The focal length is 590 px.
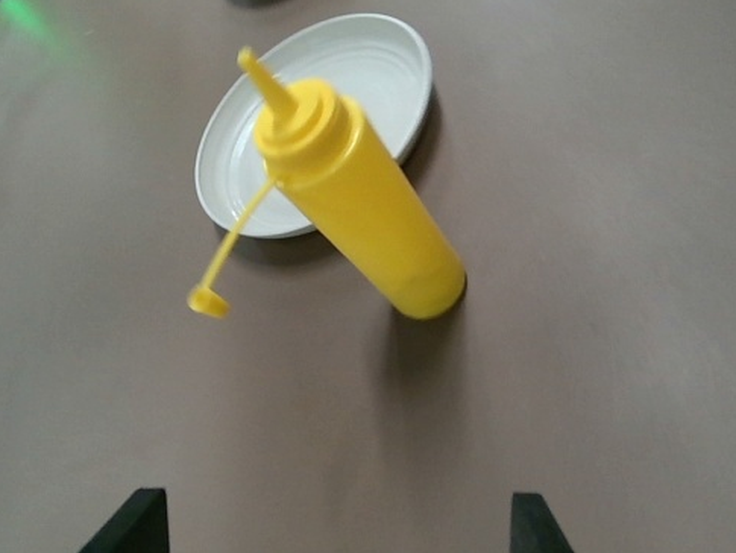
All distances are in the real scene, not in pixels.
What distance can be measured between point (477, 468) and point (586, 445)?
52 millimetres

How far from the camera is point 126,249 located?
0.503 m

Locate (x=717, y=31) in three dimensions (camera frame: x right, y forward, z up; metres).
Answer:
(0.201, 0.333, 0.141)

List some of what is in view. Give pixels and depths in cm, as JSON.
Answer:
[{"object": "yellow bottle", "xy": [357, 205], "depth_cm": 23.6}]

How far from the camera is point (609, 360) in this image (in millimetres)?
275

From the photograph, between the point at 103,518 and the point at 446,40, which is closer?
the point at 103,518

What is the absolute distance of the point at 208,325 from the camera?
0.415m

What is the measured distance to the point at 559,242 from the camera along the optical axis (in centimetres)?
31.7

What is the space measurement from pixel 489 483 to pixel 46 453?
0.335 metres

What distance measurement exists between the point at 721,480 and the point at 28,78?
2.868 ft

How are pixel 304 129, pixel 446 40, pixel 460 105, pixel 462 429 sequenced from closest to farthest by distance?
pixel 304 129 < pixel 462 429 < pixel 460 105 < pixel 446 40

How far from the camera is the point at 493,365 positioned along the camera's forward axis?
0.986 ft

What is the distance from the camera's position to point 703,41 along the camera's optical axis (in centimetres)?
33.4

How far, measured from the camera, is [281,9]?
1.857ft

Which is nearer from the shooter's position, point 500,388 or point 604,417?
point 604,417

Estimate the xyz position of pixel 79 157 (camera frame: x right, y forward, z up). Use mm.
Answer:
(-298, 616, 123)

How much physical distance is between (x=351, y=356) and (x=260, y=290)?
95mm

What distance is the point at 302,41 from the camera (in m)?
0.483
